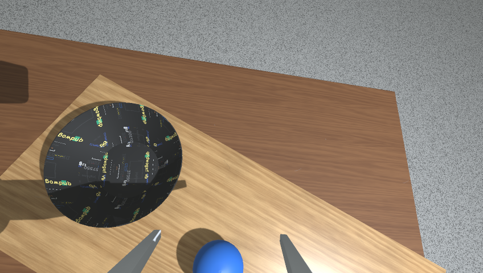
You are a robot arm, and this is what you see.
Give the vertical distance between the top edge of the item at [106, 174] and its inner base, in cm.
4.6 centimetres.

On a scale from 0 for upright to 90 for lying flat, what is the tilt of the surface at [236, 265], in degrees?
50 degrees.

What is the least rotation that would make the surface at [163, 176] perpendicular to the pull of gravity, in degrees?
53 degrees.

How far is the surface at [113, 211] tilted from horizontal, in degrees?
54 degrees.

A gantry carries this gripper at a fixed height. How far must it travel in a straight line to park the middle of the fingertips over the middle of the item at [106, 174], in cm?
13.2 centimetres.

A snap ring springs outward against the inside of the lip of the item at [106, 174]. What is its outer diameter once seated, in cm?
13.7 centimetres.

